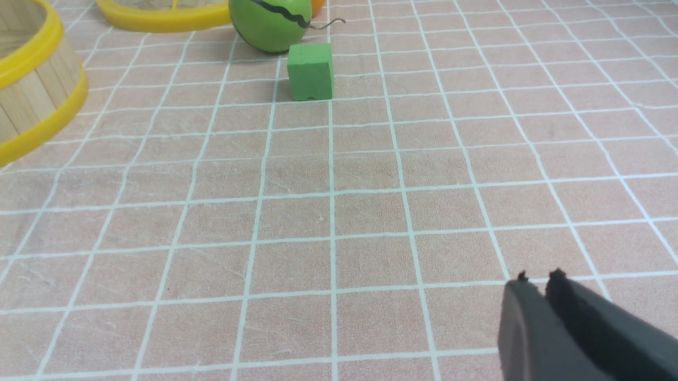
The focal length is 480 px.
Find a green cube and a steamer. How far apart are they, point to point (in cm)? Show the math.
Green cube: pixel (310, 71), depth ≈ 38.6 cm
Steamer: pixel (36, 101), depth ≈ 36.5 cm
Difference in the image plane ≈ 20.7 cm
Depth difference = 38.6 - 36.5 = 2.1 cm
Distance = sqrt(difference in the image plane^2 + depth difference^2) = sqrt(20.7^2 + 2.1^2) = 20.8 cm
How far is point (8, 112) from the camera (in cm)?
34.6
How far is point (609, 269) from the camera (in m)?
0.264
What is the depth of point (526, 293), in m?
0.101
